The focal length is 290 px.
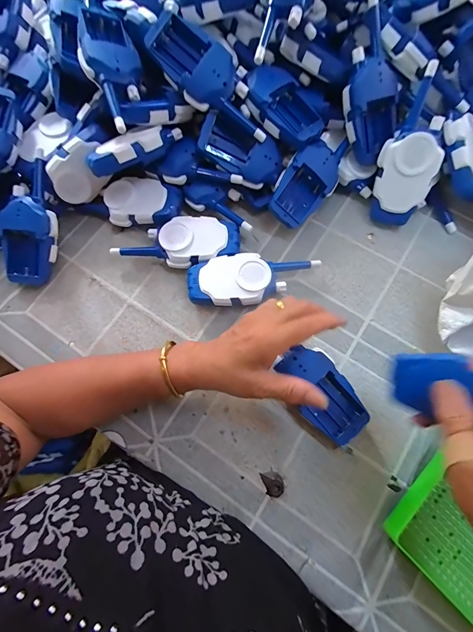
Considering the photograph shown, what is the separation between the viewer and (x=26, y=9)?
0.365m

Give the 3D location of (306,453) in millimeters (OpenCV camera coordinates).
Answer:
(79, 155, 327)

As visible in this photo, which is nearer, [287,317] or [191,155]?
[287,317]

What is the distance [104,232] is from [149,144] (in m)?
0.137

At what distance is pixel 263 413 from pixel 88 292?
0.901 feet

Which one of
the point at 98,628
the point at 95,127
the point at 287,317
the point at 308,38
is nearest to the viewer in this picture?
the point at 98,628

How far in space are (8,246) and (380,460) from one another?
1.707 feet

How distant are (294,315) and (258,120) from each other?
25.4 centimetres

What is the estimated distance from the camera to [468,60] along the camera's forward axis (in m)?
0.330

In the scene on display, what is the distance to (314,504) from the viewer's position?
31.5 cm

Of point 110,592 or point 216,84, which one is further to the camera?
point 216,84

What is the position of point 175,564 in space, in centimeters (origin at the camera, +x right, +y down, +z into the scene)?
(-4.3, 17.4, 20.3)

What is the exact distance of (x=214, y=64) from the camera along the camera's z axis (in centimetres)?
31.3

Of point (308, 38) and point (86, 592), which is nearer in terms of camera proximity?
point (86, 592)

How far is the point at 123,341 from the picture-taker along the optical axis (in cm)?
36.6

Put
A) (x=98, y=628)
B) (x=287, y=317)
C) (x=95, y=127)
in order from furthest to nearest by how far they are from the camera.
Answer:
(x=95, y=127) > (x=287, y=317) > (x=98, y=628)

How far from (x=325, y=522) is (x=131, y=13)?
0.599m

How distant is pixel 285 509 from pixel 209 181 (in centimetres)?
40.0

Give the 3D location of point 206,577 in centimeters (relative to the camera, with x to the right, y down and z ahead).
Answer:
(-2.1, 18.5, 20.5)

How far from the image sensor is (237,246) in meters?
0.373

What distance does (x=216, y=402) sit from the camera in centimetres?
34.3

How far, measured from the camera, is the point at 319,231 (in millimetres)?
399

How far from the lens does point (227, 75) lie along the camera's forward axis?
320mm
